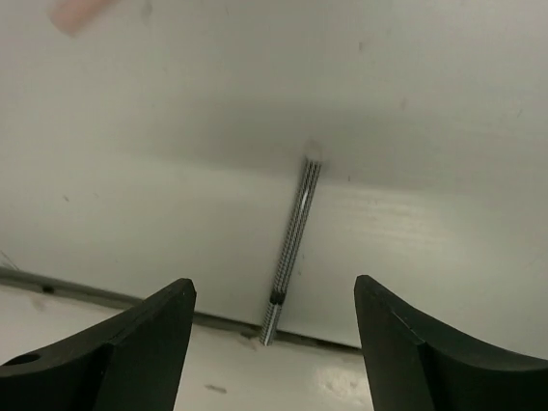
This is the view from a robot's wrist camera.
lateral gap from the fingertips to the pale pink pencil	left 4.2 inches
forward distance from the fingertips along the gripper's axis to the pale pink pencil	5.2 inches
